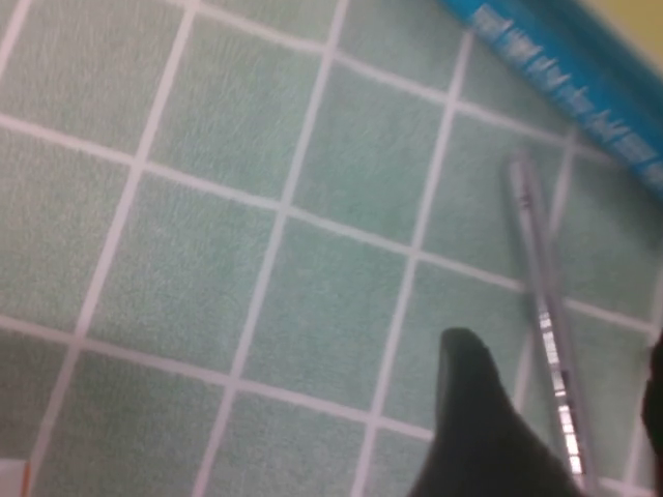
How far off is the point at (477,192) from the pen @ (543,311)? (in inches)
1.6 in.
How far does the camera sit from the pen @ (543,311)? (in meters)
0.188 m.
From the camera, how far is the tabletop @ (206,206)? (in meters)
0.170 m.
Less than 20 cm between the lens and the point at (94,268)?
Yep.
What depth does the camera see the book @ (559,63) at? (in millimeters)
182 mm.
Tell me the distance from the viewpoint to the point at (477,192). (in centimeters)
18.9 cm.
